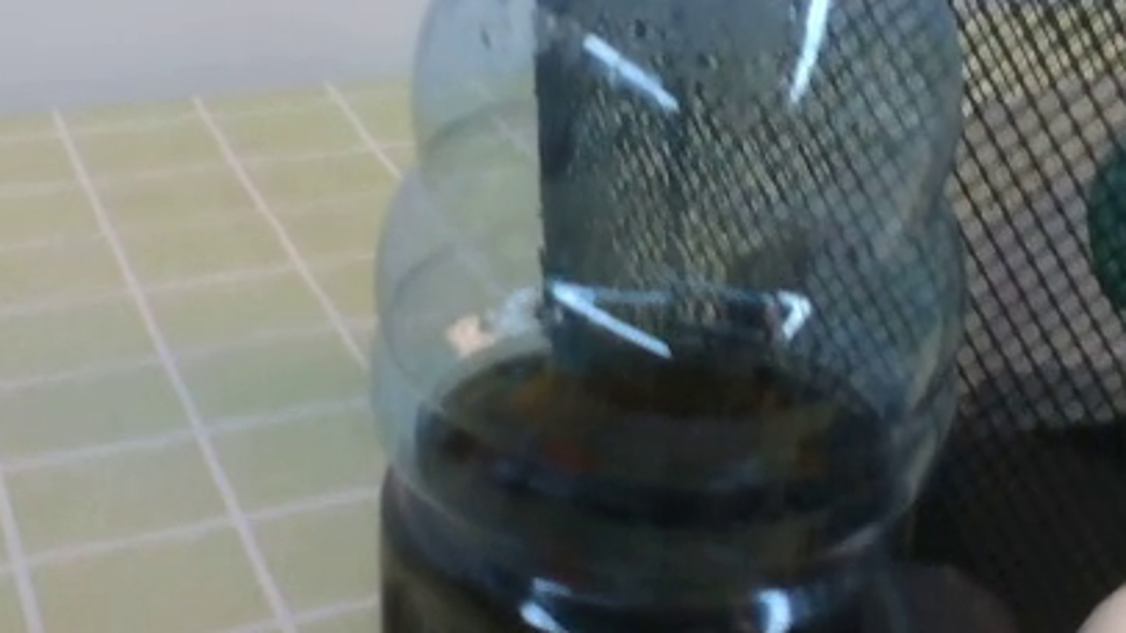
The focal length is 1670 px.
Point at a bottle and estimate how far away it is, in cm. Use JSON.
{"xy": [669, 265], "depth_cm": 18.0}
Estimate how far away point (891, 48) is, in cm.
17.7
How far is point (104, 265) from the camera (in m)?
0.493
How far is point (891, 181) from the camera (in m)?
0.184
